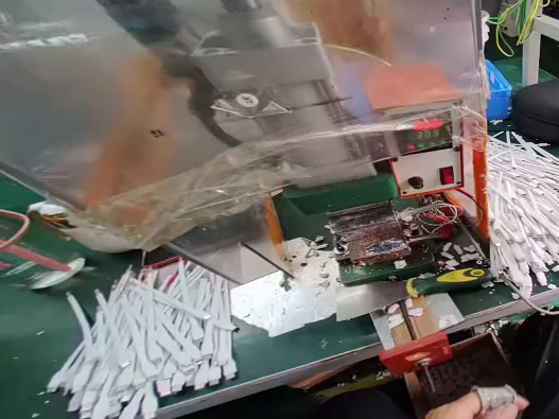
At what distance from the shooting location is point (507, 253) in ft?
1.248

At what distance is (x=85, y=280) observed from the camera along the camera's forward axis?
0.719m

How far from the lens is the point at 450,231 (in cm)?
48.4

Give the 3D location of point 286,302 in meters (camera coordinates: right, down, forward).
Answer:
(0.007, 0.166, 0.520)

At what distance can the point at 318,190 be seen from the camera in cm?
34.0

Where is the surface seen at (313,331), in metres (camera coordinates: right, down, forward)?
(0.036, 0.201, 0.460)

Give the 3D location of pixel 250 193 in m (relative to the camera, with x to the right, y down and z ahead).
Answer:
(-0.018, -0.016, 0.284)

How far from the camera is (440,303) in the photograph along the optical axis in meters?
0.393

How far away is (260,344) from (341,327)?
0.097 metres

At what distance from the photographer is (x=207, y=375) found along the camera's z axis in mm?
478

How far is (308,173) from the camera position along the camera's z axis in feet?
0.922

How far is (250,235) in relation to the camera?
0.632 meters

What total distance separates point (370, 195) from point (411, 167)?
0.054 meters

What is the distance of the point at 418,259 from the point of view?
43.3 centimetres
